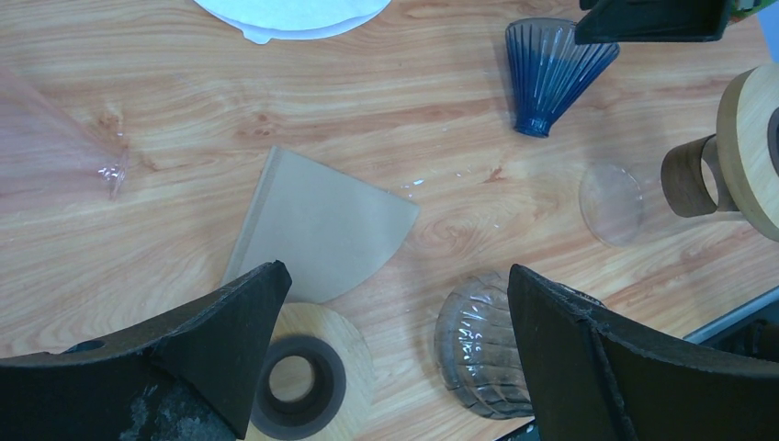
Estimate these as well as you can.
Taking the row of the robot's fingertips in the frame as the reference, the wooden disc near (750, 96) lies above it.
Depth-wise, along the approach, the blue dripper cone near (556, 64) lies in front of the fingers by 22.0 centimeters.
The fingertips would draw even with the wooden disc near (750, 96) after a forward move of 13.7 centimeters.
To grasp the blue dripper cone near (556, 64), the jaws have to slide right.
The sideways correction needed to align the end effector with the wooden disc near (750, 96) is 22.2 centimeters right.
